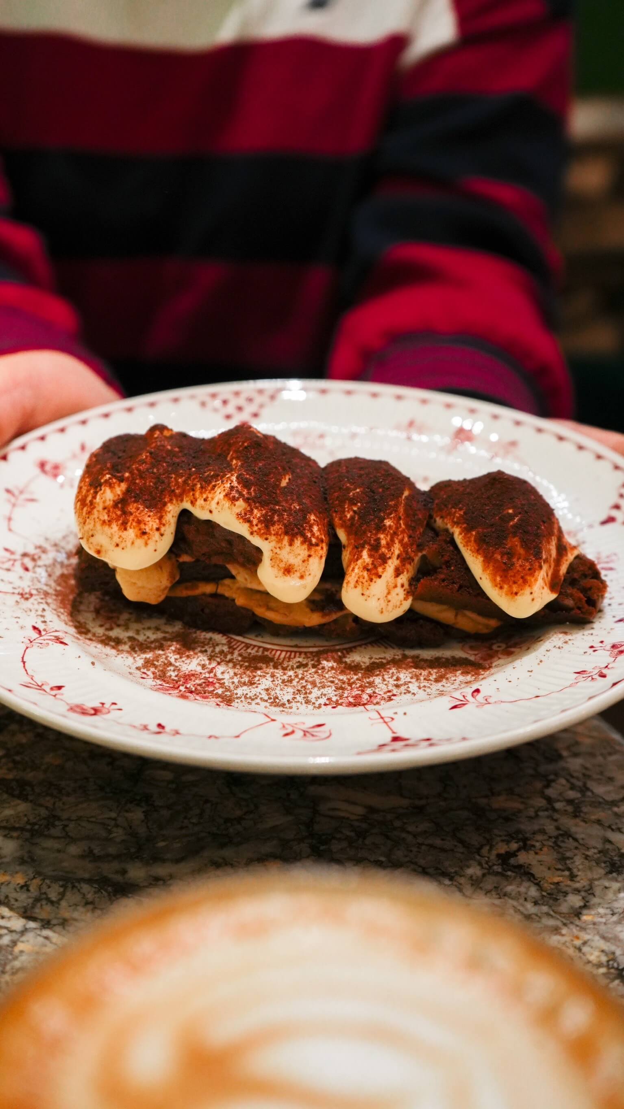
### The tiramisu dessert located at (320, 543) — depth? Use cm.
About 45.8 centimeters.

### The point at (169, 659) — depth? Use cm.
About 45.4 centimeters.

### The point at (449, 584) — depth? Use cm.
About 46.1 centimeters.

